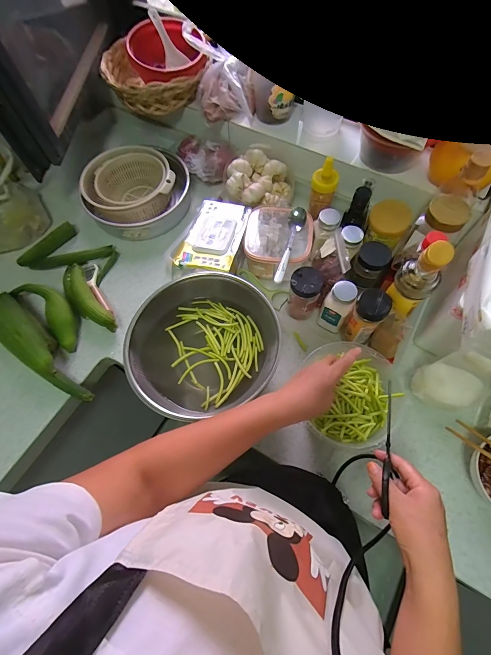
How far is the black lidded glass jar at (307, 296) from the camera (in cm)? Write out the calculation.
Edge pixels: (310, 266), (297, 320)
Real size parallel to the image plane ~ 10.8 cm
Size in pixels = sqrt((310 - 297)**2 + (320 - 266)**2) = 56 px
Focal length ~ 320 px
Depth = focal length * real size / size in pixels = 320 * 10.8 / 56 = 61.7 cm
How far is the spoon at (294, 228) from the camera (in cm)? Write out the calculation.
Edge pixels: (300, 207), (280, 283)
Real size parallel to the image plane ~ 15.2 cm
Size in pixels = sqrt((300 - 280)**2 + (283 - 207)**2) = 79 px
Depth = focal length * real size / size in pixels = 320 * 15.2 / 79 = 61.6 cm
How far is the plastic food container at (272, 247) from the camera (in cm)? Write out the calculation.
Edge pixels: (271, 207), (271, 280)
Real size parallel to the image plane ~ 15.6 cm
Size in pixels = 280 - 207 = 73 px
Depth = focal length * real size / size in pixels = 320 * 15.6 / 73 = 68.4 cm
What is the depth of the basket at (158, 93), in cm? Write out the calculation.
Edge pixels: (100, 64), (195, 97)
Real size parallel to the image plane ~ 25.1 cm
Size in pixels = sqrt((195 - 100)**2 + (97 - 64)**2) = 101 px
Depth = focal length * real size / size in pixels = 320 * 25.1 / 101 = 79.5 cm
